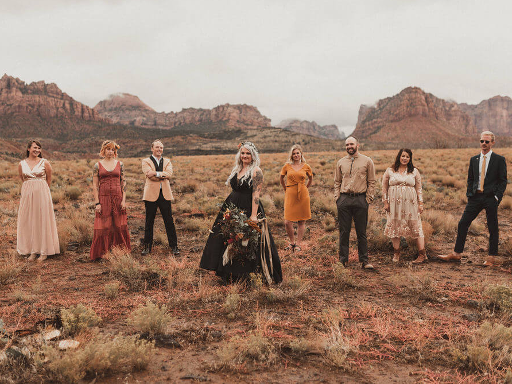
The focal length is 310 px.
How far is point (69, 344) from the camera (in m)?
2.98
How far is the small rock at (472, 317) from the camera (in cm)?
395.3
